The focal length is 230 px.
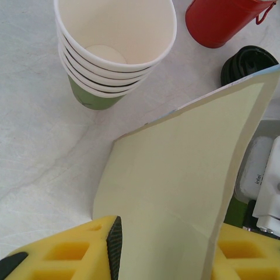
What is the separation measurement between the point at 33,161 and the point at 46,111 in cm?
6.6

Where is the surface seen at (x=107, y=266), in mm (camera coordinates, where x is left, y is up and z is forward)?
(10, -37, 68)

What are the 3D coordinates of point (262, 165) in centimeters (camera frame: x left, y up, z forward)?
(-7.2, -1.5, 13.0)

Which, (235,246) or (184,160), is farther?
(184,160)

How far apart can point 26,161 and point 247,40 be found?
0.429 metres

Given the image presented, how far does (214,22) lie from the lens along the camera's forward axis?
1.116 feet

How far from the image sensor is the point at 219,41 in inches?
14.86

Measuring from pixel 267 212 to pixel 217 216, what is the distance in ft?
0.243

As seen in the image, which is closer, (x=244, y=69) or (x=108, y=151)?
(x=108, y=151)

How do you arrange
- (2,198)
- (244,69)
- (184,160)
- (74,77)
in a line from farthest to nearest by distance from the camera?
(244,69) > (2,198) > (74,77) > (184,160)

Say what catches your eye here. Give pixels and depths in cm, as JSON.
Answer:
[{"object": "bag", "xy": [184, 175], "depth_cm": 9.0}, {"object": "red mug", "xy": [224, 20], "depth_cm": 32.9}]

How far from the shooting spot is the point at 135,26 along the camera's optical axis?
0.215 metres

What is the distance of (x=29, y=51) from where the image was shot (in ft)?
1.013

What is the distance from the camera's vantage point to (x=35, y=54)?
0.310 m

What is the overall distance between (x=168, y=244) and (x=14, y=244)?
0.264 metres

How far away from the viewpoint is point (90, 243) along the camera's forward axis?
0.223 feet

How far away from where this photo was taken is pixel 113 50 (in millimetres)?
266

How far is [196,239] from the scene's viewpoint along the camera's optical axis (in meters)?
0.068
